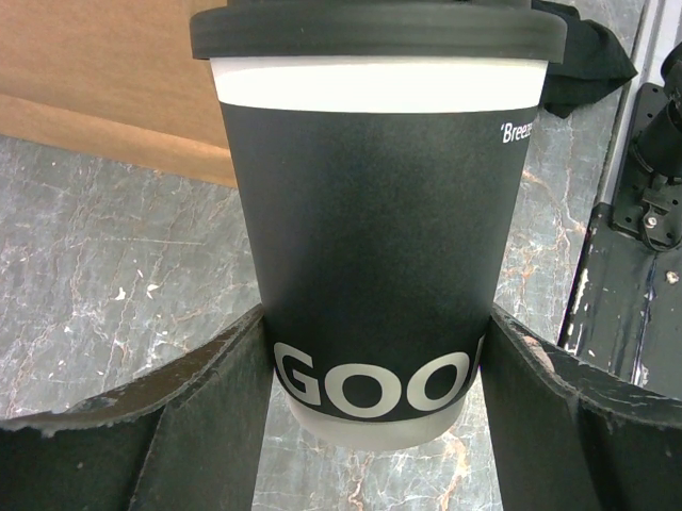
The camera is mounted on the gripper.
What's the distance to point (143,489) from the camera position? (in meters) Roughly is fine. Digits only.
0.07
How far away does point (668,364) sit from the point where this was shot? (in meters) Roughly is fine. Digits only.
0.36
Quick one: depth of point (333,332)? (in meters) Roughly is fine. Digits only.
0.11
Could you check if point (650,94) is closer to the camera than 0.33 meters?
no
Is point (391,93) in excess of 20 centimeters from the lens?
no
